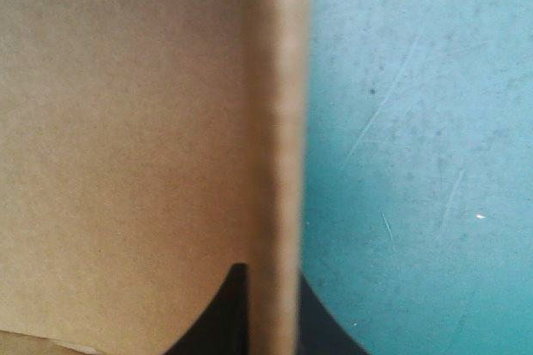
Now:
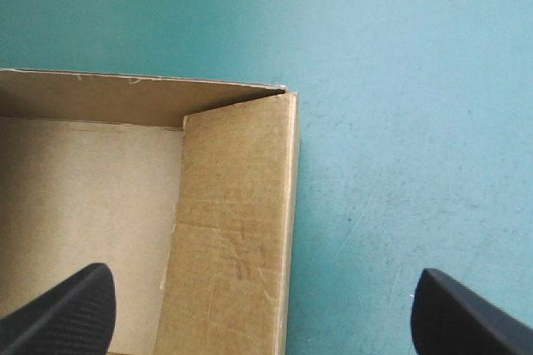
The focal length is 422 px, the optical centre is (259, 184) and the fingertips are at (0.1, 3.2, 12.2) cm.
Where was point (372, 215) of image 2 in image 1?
[415, 80]
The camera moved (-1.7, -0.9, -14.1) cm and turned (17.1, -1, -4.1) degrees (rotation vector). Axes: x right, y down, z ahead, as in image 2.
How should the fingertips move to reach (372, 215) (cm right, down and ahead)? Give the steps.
Match in image 1: (415, 80)
Lens distortion: small
Corrected for the turn = (415, 80) rotated by (-17.1, 1, 4.1) degrees = (422, 219)
Shift in x = 422 - 372 = 50 px
Pixels from centre = 422 - 259 = 163 px
Depth = (focal length * move right - pixels from centre * move ahead) / shift = (422 * (-1.7) - 163 * (-14.1)) / 50 = (-717.4 - (-2298.3)) / 50 = 1580.9 / 50 = 31.6 cm
Right of the camera = (x - centre x) * depth / focal length = (372 - 259) * 31.6 / 422 = 8.5 cm
Down from the camera = (y - centre y) * depth / focal length = (215 - 184) * 31.6 / 422 = 2.3 cm
From the fingertips = (right, down, depth) - fingertips = (8.5, 2.3, 31.6) - (0.1, 3.2, 12.2) = (8.4, -0.9, 19.4) cm
Is that point where the fingertips would close? no
